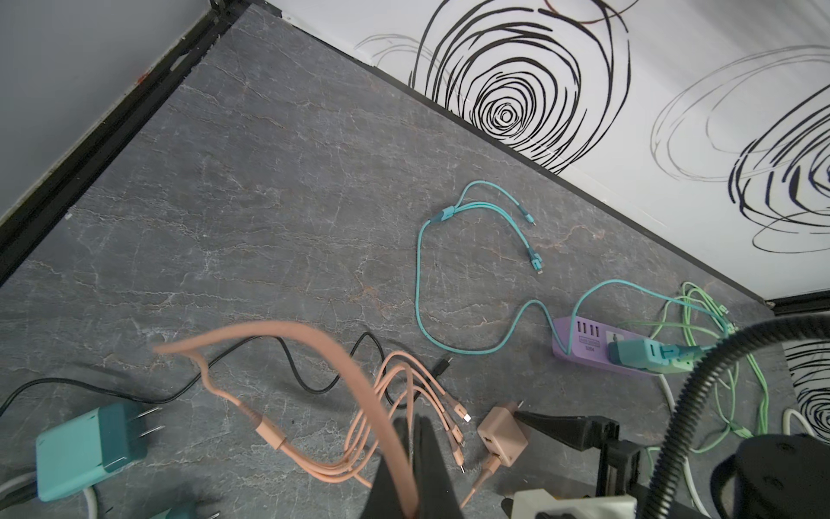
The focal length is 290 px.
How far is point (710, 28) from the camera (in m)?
0.330
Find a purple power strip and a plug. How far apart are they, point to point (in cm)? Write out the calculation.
Purple power strip: pixel (592, 336), depth ≈ 37.4 cm
Plug: pixel (82, 451), depth ≈ 18.9 cm
Offset across the image ≈ 45.0 cm
Depth offset = 37.4 - 18.9 = 18.5 cm
Distance = √(offset across the image² + depth offset²) = √(45.0² + 18.5²) = 48.7 cm
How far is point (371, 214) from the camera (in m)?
0.348
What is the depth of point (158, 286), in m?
0.253
